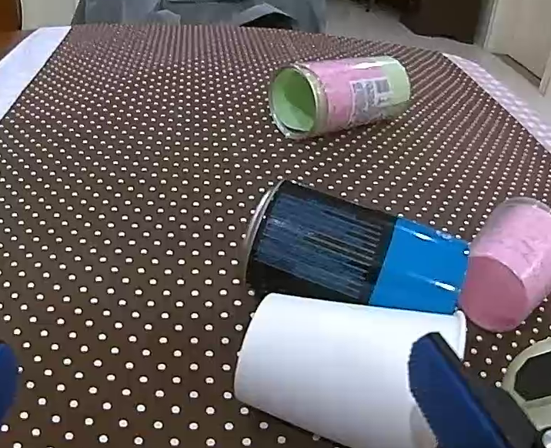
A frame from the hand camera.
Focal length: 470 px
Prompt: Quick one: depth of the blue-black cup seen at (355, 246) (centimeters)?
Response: 23.2cm

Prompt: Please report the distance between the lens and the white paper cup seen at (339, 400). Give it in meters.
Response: 0.180m

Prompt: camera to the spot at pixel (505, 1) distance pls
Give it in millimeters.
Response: 3221mm

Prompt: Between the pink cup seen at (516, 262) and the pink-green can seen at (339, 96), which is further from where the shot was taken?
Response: The pink-green can

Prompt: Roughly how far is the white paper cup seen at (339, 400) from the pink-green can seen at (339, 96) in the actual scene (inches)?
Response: 11.3in

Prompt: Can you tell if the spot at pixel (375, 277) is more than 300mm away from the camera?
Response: No

